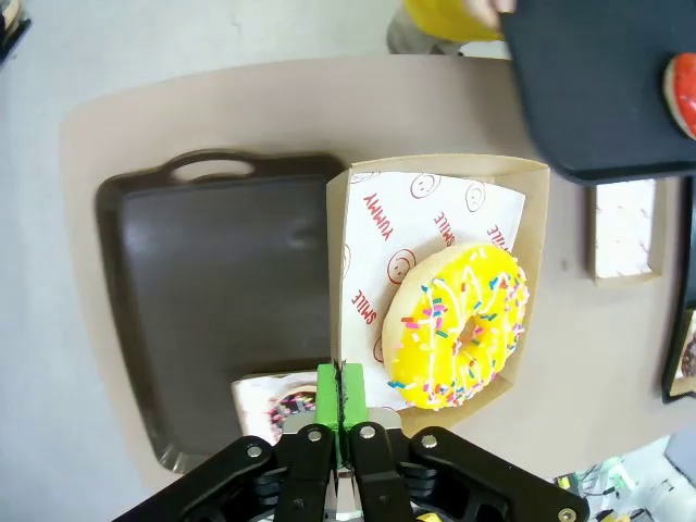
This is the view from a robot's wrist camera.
Which lies at the greater depth: the spot at (335, 408) or the spot at (317, 303)?
The spot at (317, 303).
Depth to the spot at (542, 204), please.
Approx. 18.6 centimetres.
how far away is the spot at (468, 327) from the camera in this shot
Approx. 18.7 centimetres.
